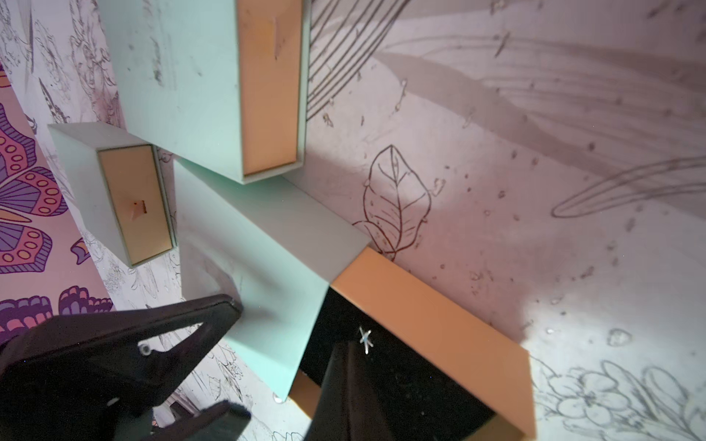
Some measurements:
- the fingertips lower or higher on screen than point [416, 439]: higher
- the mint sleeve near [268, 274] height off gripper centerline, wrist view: 0.021 metres up
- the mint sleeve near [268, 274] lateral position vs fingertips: 0.034 metres to the left
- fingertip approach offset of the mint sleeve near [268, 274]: 0.020 metres
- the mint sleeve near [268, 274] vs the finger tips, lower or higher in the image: higher
